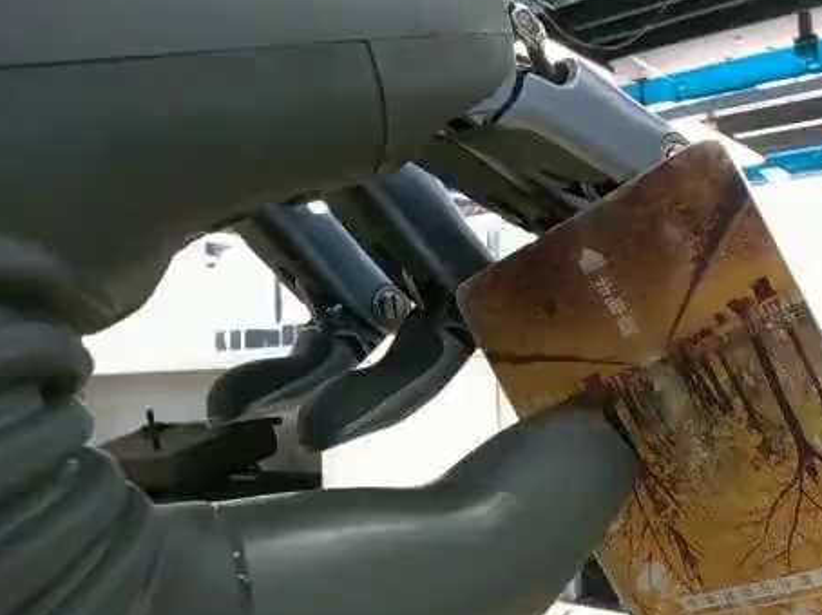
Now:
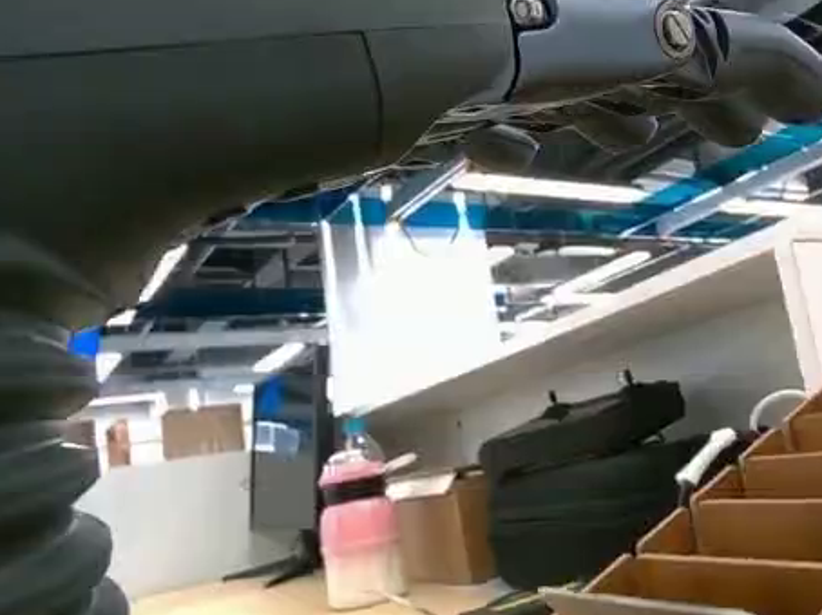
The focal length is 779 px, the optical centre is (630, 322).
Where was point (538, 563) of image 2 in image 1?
hidden
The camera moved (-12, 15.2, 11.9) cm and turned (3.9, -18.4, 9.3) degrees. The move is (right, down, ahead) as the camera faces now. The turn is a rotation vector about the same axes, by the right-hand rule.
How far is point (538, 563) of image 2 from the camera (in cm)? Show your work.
Match in image 1: hidden, so can't triangulate
Estimated depth ≈ 70.9 cm
